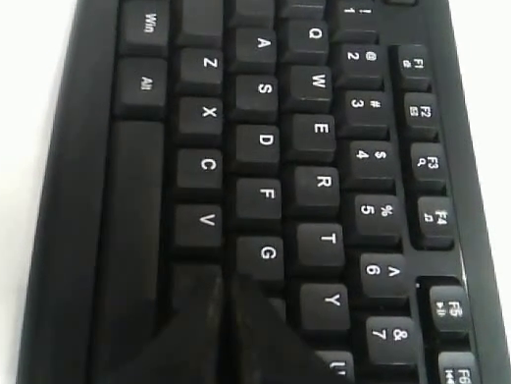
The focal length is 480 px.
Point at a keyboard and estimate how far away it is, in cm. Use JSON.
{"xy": [267, 133], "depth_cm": 16.0}
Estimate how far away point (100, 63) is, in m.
0.166
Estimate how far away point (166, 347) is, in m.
0.080
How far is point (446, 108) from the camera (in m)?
0.170
